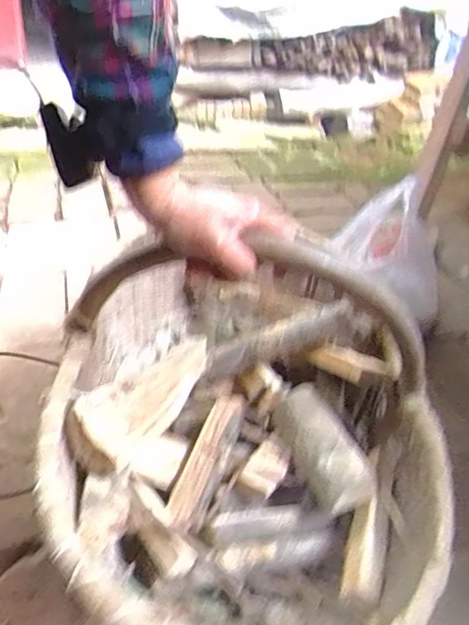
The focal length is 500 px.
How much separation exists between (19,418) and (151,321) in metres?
0.228

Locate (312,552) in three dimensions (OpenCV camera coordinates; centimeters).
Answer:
(7.7, 23.7, 49.1)

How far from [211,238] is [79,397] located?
21.3 centimetres

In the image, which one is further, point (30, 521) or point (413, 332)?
point (30, 521)

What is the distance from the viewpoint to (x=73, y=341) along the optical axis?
1.604 ft

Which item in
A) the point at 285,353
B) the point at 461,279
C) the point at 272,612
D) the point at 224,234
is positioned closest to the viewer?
the point at 224,234

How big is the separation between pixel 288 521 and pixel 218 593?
9.5 centimetres

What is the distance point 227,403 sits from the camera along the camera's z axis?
22.77 inches

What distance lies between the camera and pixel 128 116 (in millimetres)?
370

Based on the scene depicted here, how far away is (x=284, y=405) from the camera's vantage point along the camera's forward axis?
573 millimetres

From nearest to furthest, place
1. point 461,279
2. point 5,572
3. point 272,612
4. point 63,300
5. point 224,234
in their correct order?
point 224,234, point 272,612, point 5,572, point 63,300, point 461,279

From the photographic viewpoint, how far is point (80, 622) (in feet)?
1.584

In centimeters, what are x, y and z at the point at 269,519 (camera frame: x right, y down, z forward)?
(3.6, 20.9, 50.1)

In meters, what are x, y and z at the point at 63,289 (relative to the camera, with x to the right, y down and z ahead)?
(-0.333, -0.044, 0.966)

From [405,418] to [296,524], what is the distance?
0.166 m

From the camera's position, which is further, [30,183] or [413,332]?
[30,183]

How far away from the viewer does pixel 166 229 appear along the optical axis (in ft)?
1.371

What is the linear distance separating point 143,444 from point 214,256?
0.260 metres

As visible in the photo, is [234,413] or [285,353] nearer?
[234,413]

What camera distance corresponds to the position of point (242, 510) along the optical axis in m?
0.512

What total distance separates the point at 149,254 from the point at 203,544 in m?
0.268

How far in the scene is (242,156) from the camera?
1695 mm

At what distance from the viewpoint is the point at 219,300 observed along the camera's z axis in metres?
0.733
